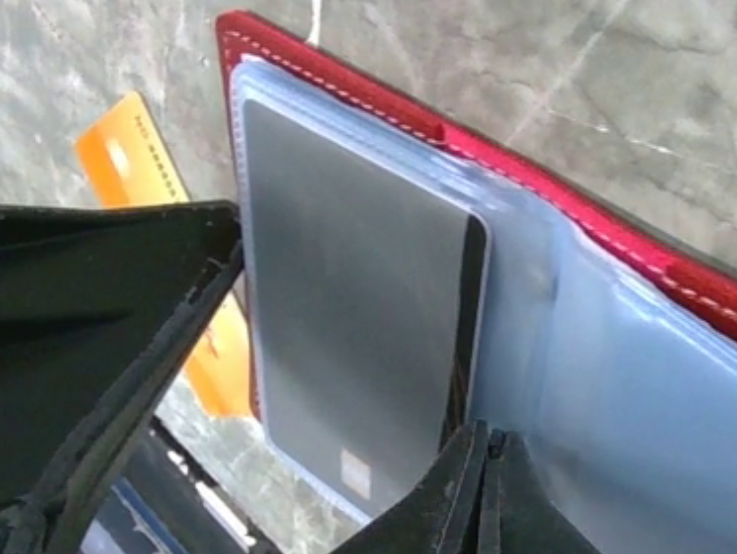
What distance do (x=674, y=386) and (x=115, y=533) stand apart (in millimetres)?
342

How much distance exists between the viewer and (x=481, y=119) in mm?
130

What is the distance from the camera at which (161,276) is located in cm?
18.0

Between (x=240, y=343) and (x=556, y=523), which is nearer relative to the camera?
(x=556, y=523)

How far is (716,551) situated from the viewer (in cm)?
11.7

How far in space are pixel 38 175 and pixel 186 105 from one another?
4.50 inches

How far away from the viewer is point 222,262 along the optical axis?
18.6 centimetres

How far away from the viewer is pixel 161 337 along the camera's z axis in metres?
0.169

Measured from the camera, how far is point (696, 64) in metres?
0.098

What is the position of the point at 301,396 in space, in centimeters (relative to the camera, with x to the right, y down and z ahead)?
(-1.3, 2.5, 18.4)

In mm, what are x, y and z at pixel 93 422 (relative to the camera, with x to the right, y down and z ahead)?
(-44, 24, 150)

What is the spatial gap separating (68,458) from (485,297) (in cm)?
7.0

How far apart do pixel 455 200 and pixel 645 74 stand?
0.117 ft

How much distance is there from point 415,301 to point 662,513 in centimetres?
5.3

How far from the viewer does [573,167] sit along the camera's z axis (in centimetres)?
11.9

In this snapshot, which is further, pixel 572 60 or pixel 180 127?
pixel 180 127

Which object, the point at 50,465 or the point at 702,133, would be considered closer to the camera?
the point at 702,133

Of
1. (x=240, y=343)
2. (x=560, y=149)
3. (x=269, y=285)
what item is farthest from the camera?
(x=240, y=343)

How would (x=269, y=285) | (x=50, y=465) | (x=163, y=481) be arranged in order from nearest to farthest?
(x=50, y=465) < (x=269, y=285) < (x=163, y=481)

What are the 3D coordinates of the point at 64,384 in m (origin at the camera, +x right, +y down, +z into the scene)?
(-0.052, 0.019, 0.159)

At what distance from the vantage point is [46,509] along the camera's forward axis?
13.5 centimetres

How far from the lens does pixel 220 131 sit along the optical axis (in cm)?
19.3

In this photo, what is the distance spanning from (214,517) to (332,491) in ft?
0.414
